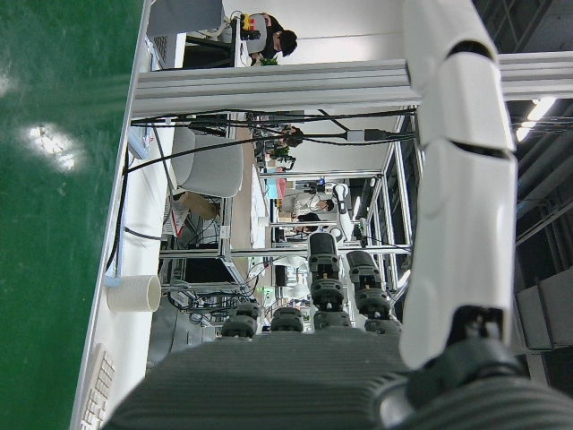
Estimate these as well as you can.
Could you tell me how far apart the spot at pixel [432, 355] and the spot at pixel [42, 322] really are? No need to be exact.
25 cm.
is the spot at pixel [151, 382] more distant from the lens than the spot at pixel [56, 381]
No.
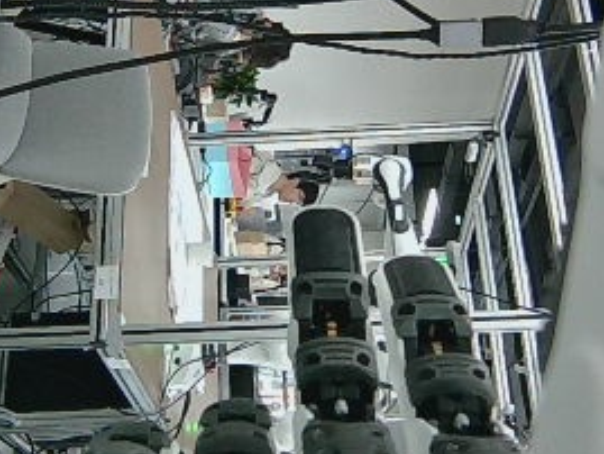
Could you tell me how far apart the spot at pixel [144, 138] and the spot at pixel [124, 176] really are? No need to be exact.
11 cm.
is the spot at pixel [310, 246] more distant from the lens than the spot at pixel [124, 176]
No.
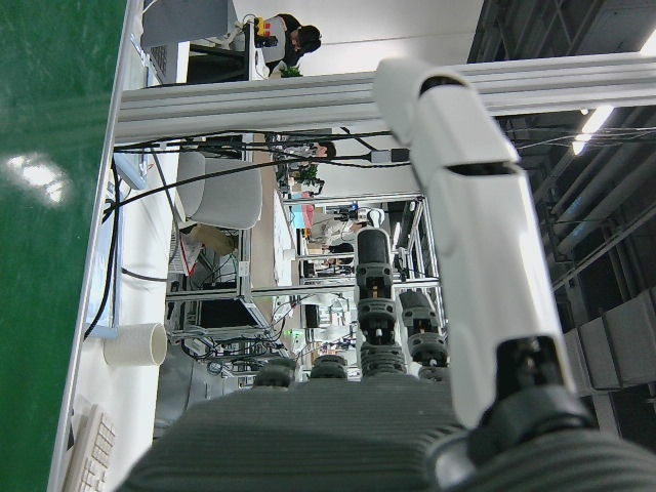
Could you tell me how far apart the spot at pixel [140, 135] and the spot at pixel [624, 475] really are? No need to be exact.
60 cm.
is the spot at pixel [414, 424] more distant from the lens than the spot at pixel [200, 220]
No.
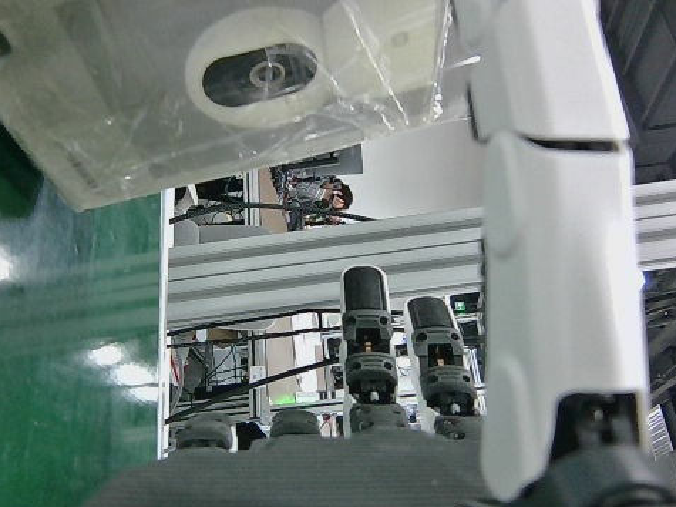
Could you tell me how far apart the spot at pixel [562, 332] and the spot at pixel [495, 288] really are? No need to be exact.
1 cm.
is the spot at pixel [612, 110] more distant from the lens than the spot at pixel [350, 449]
No.
